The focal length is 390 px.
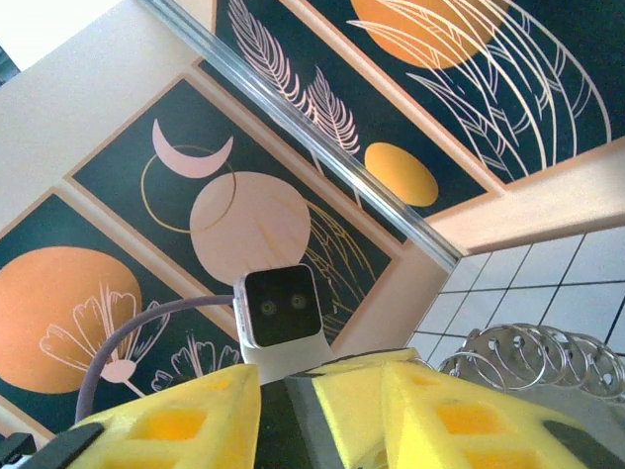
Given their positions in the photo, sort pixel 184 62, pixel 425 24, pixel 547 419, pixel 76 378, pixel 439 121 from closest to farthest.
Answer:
pixel 547 419 → pixel 425 24 → pixel 439 121 → pixel 76 378 → pixel 184 62

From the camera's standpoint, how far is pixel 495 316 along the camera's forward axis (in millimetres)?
619

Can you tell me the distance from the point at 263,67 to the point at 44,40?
1.473m

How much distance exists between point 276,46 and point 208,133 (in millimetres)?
228

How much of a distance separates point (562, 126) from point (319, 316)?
0.465 metres

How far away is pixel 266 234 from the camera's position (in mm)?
827

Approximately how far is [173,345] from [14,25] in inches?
74.96

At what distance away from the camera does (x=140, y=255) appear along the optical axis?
2.467 ft

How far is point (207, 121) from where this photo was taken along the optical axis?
0.835 metres

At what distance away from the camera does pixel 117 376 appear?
0.703 metres

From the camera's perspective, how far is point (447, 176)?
723 millimetres

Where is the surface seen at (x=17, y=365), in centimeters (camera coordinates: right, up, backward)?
(-50.9, -22.6, -66.3)

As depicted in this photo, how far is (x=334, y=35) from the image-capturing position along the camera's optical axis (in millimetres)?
627

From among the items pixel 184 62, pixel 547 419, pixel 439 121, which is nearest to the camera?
pixel 547 419

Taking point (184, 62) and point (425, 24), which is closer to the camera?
point (425, 24)

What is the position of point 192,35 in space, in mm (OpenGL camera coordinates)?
(-259, 429, -837)

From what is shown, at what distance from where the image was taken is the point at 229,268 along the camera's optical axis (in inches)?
31.25

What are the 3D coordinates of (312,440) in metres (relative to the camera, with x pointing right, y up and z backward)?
(0.000, -0.083, -0.156)

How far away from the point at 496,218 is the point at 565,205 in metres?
0.134

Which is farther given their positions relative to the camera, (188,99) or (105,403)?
(188,99)

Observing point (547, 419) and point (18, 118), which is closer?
point (547, 419)

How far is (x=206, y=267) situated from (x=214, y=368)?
0.197 meters

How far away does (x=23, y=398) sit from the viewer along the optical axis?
2.160 ft
